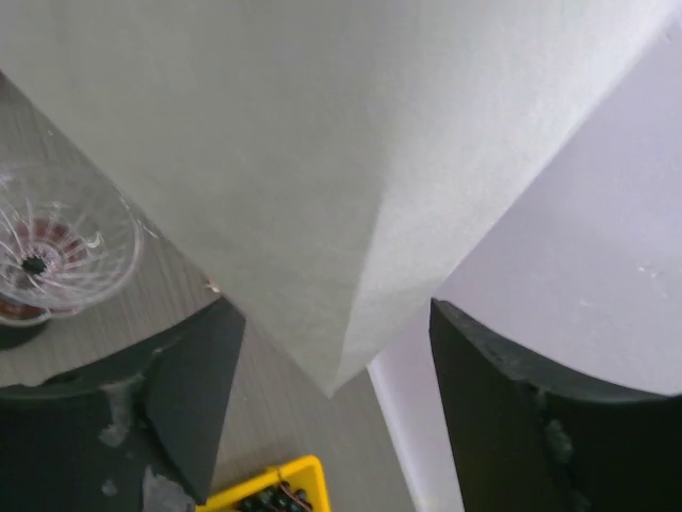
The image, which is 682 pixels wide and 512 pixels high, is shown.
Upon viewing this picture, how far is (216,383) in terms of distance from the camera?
11.6cm

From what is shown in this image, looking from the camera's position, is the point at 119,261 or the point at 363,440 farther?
the point at 363,440

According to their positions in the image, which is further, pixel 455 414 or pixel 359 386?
pixel 359 386

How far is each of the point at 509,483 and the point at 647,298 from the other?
57.9cm

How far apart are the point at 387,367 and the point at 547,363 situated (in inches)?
28.32

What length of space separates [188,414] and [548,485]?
0.245 ft

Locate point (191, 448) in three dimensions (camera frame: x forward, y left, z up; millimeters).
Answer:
(97, 36, -45)

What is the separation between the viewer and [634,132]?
1.713 feet

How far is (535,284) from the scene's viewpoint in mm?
609

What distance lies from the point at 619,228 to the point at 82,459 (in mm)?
630

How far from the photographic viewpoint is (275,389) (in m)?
0.608

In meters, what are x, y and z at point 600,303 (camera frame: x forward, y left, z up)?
(0.563, -0.351, -0.065)

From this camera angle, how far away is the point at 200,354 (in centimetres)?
10.3

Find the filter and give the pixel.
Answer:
[320,160]

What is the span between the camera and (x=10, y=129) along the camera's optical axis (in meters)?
0.462

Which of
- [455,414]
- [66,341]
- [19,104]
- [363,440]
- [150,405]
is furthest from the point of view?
[363,440]

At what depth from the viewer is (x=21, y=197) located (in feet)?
0.944

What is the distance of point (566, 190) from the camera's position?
1.879 ft
